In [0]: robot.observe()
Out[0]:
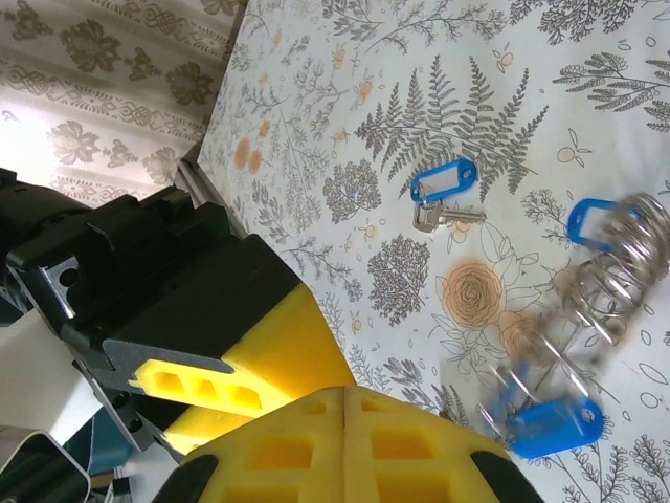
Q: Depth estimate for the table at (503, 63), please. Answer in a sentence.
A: Measured from the camera, the table at (503, 63) is 24.2 cm away.
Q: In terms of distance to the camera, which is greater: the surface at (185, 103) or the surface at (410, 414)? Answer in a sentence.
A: Between the surface at (185, 103) and the surface at (410, 414), the more distant from the lens is the surface at (185, 103).
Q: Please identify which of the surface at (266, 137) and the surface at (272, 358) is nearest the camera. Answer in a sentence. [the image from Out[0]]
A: From the camera's viewpoint, the closer of the surface at (266, 137) and the surface at (272, 358) is the surface at (272, 358).
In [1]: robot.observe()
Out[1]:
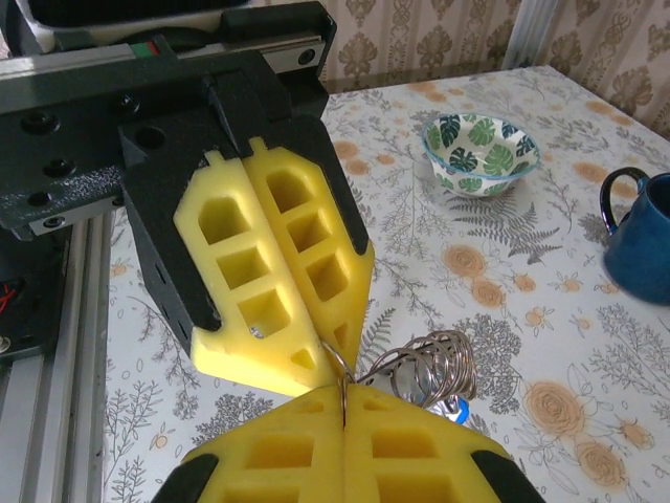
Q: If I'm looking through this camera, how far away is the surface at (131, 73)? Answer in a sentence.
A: The camera sees the surface at (131, 73) at a depth of 8.8 cm.
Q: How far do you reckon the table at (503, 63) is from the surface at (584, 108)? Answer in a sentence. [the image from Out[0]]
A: Taking depth into account, the table at (503, 63) and the surface at (584, 108) are 6.1 cm apart.
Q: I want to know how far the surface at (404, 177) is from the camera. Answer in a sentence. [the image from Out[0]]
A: The scene depth at the surface at (404, 177) is 29.3 cm.
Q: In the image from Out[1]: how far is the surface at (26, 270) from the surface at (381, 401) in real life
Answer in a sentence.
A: A string stretched from the surface at (381, 401) to the surface at (26, 270) would measure 37.9 cm.
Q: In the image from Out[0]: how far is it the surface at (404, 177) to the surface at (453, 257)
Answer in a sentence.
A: distance from the surface at (404, 177) to the surface at (453, 257) is roughly 7.3 cm
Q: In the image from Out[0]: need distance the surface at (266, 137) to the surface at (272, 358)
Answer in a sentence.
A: The real-world distance between the surface at (266, 137) and the surface at (272, 358) is approximately 39.1 cm.
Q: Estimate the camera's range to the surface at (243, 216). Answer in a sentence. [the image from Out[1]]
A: The scene depth at the surface at (243, 216) is 9.4 cm.
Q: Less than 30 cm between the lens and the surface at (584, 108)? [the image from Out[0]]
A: Yes
